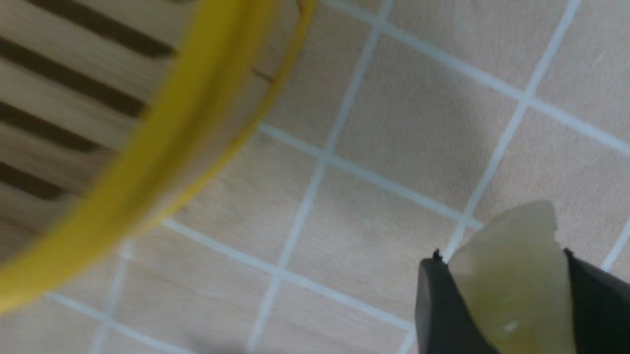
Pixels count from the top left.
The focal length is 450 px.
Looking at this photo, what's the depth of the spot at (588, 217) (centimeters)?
roughly 14.7 cm

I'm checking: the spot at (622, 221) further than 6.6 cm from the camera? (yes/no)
yes

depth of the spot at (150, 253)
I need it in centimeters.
roughly 15.3 cm

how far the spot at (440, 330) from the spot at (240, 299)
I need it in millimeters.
roughly 85 mm

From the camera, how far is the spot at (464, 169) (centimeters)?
roughly 14.4 cm

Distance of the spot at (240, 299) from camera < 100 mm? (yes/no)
no

